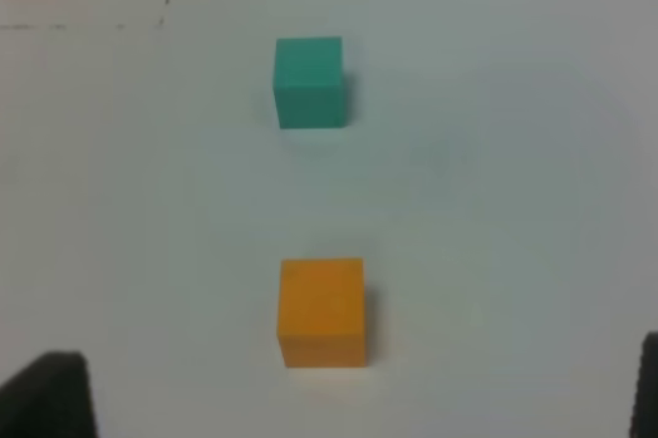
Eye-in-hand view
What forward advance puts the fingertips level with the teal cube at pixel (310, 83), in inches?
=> Roughly 13.1 in ahead of the tips.
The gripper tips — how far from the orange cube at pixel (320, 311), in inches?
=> roughly 9.1 in
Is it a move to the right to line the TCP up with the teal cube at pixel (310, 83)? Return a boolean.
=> False
